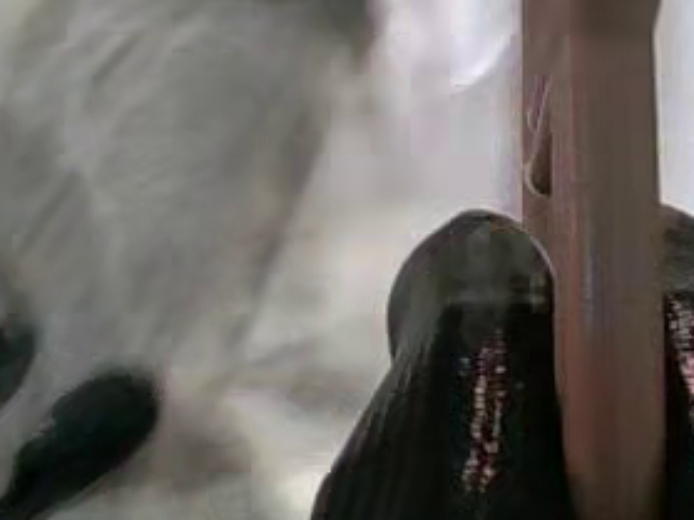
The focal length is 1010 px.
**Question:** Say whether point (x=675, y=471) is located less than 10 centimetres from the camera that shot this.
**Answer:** Yes.

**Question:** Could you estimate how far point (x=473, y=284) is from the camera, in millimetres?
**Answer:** ~73 millimetres.

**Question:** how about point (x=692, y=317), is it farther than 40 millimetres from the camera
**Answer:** Yes.

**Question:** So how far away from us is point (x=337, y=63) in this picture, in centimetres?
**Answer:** ~89.9 centimetres.

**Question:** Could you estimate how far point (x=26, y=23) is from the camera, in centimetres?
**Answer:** ~93.0 centimetres.

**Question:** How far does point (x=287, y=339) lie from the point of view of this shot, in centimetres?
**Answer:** ~81.2 centimetres.

